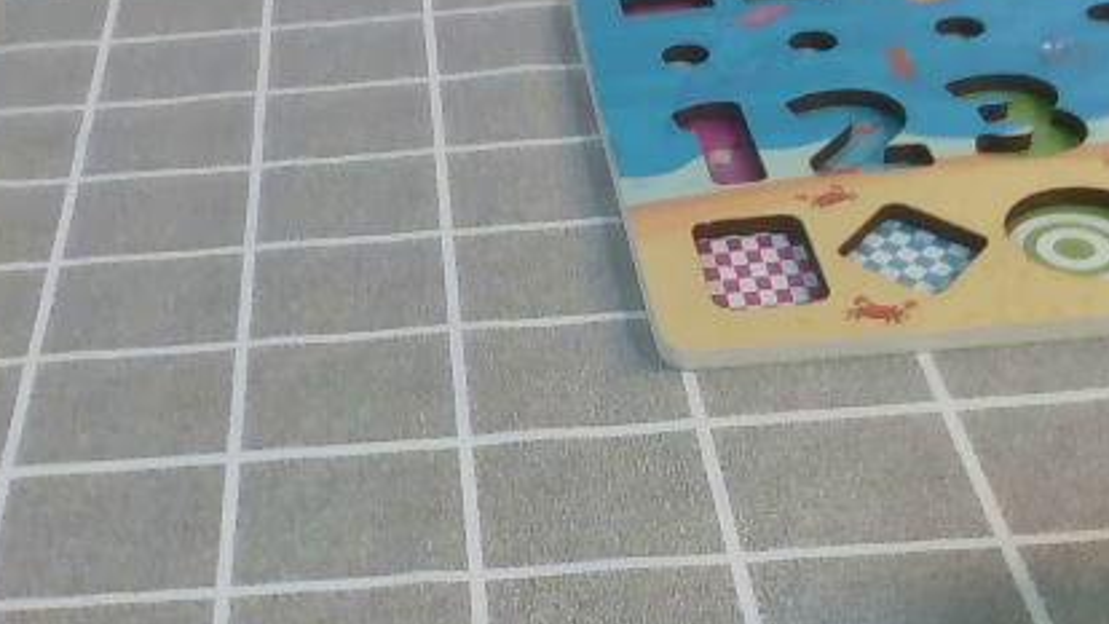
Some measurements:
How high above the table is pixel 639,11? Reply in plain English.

Measured up from the table, pixel 639,11 is at 0.000m.

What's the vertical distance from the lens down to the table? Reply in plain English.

The lens's height over the table is 0.212m.

